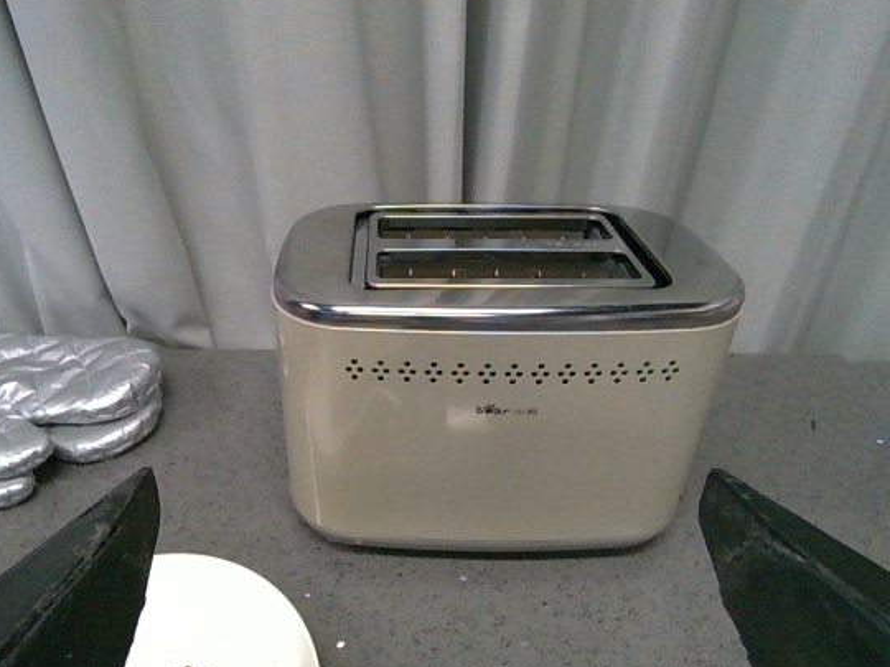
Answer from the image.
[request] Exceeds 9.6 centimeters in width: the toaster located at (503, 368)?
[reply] Yes.
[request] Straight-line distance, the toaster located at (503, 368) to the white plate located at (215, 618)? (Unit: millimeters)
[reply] The toaster located at (503, 368) and the white plate located at (215, 618) are 211 millimeters apart.
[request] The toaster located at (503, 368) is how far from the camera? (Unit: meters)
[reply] In this image, the depth of the toaster located at (503, 368) is roughly 0.327 meters.
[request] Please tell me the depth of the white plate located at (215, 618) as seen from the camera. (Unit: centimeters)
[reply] Along the camera's viewing axis, the white plate located at (215, 618) is 36.4 centimeters out.
